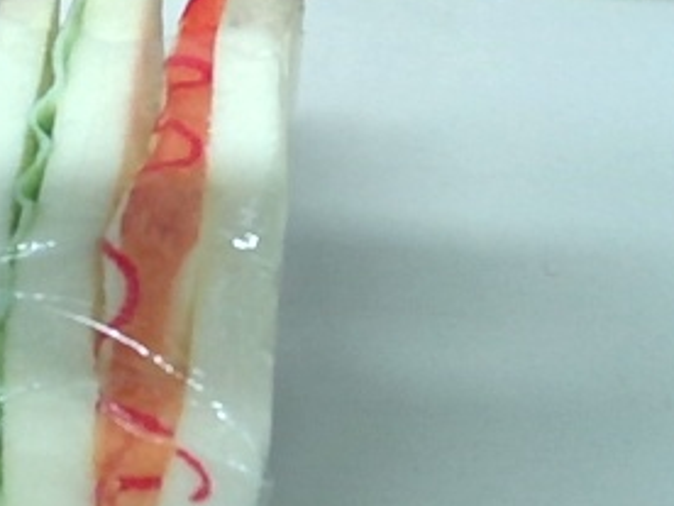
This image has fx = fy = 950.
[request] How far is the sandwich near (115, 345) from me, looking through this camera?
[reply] Approximately 4.7 inches
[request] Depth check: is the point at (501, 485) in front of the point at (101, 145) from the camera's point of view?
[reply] No
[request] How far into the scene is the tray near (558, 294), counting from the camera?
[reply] Approximately 14.2 inches
